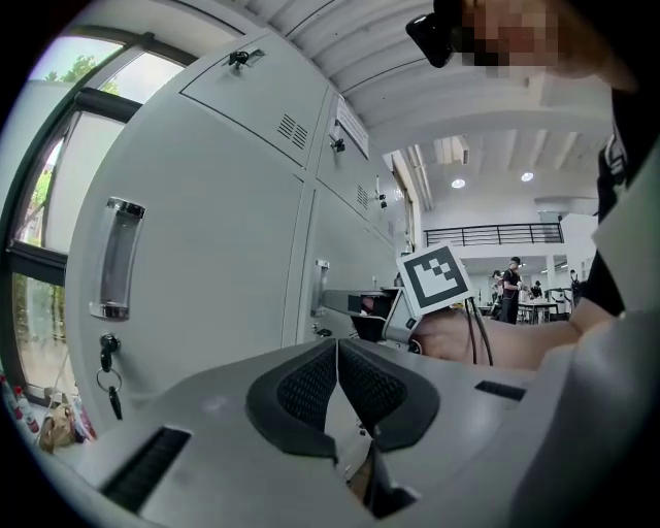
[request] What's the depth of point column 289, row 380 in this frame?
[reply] 6.1 cm
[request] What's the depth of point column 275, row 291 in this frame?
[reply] 23.0 cm
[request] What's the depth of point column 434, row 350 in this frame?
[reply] 14.9 cm
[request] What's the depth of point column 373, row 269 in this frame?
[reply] 52.0 cm
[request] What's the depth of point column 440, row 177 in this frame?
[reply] 453.9 cm
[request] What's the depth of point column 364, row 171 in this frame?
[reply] 50.5 cm
